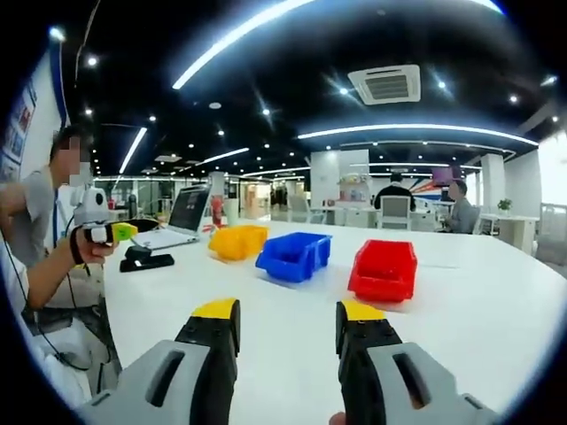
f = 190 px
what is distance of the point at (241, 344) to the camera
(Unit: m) Looking through the camera, the point at (241, 344) is about 0.185 metres away.
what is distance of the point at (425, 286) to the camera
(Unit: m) Looking through the camera, the point at (425, 286) is about 0.289 metres away.
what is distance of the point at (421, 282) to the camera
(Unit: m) Looking through the camera, the point at (421, 282) is about 0.314 metres away.
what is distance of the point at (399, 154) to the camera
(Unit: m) Looking through the camera, the point at (399, 154) is about 4.643 metres away.
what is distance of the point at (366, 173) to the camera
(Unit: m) Looking through the camera, the point at (366, 173) is about 3.839 metres away.
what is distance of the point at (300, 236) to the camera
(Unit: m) Looking through the camera, the point at (300, 236) is about 0.523 metres away.
